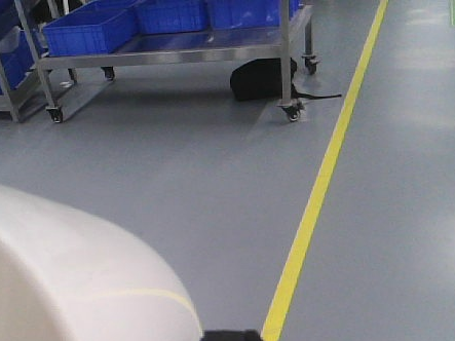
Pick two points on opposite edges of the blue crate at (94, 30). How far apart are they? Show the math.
Real span ≈ 48.6 cm
Edge pixels: (44, 34), (133, 28)
Apparent span = √((133 − 44)² + (34 − 28)²) = 89 px
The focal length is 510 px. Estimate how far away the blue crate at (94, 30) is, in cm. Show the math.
Depth = focal length × real span / apparent span = 510 × 48.6 / 89 = 278.5 cm
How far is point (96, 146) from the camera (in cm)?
263.8
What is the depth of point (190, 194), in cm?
210.0
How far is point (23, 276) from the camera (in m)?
0.146
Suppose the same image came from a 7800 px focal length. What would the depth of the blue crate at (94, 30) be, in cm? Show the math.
Depth = focal length × real span / apparent span = 7800 × 48.6 / 89 = 4259.3 cm
